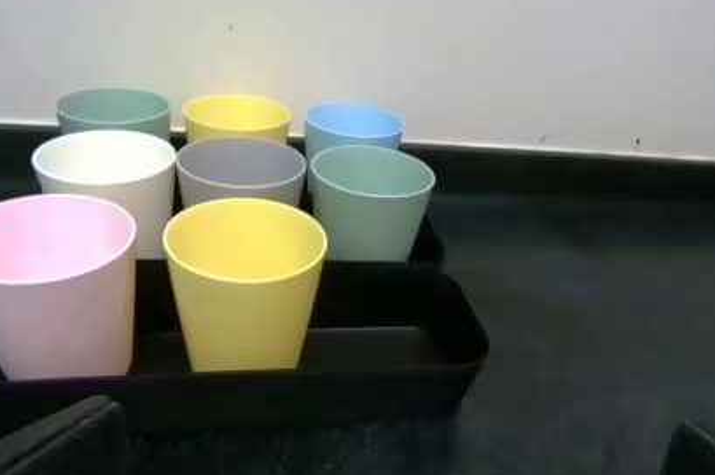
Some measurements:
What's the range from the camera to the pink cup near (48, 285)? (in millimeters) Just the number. 220
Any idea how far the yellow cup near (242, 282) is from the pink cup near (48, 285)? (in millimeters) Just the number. 75
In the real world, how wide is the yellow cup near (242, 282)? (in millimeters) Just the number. 61
